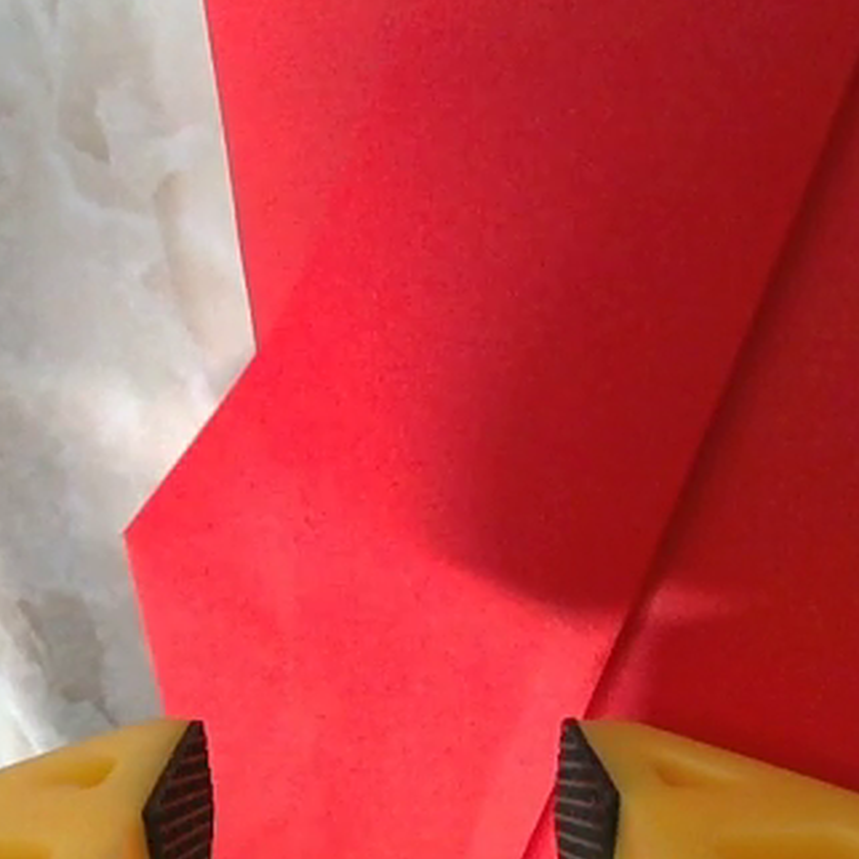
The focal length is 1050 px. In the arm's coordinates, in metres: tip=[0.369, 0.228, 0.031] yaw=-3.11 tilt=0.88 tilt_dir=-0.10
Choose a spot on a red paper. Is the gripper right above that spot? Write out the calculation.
Red paper: pixel (428, 489)
Going straight down, the gripper lands at: (508, 697)
Gap right in the image ≈ -0.011 m
Gap up in the image ≈ 0.019 m
Image right, in the arm's axes = (cos(yaw), sin(yaw)) = (cos(-3.11), sin(-3.11)) = (-1.000, -0.032)
Image up, in the arm's axes = (-sin(yaw), cos(yaw)) = (0.032, -1.000)
Move = gap right · image right + gap up · image up = -0.011 · (-1.000, -0.032) + 0.019 · (0.032, -1.000) = (0.012, -0.019) m
Goal = tip + move = (0.369, 0.228) + (0.012, -0.019) = (0.381, 0.209) m
Length of the move = √(0.012² + (-0.019)²) = 0.022 m
Lined up (within 0.02 m)? 0.022 ≥ 0.02, so no
